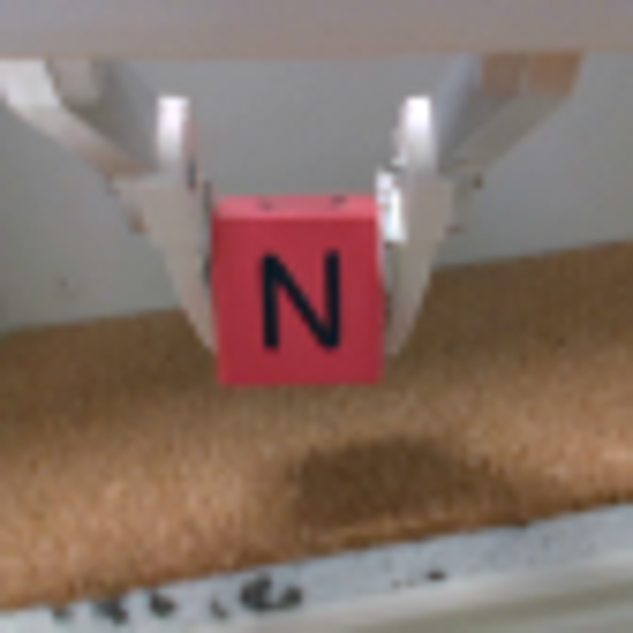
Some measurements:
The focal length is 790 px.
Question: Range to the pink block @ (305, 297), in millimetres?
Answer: Its depth is about 169 mm.

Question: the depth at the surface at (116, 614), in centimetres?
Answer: About 15.7 cm.

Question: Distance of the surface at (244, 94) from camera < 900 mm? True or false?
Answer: true

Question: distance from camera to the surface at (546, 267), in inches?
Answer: Roughly 15.8 in from the viewpoint.

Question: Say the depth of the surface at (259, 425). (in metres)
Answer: The surface at (259, 425) sits about 0.229 m away.

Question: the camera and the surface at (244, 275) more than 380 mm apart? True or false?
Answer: false

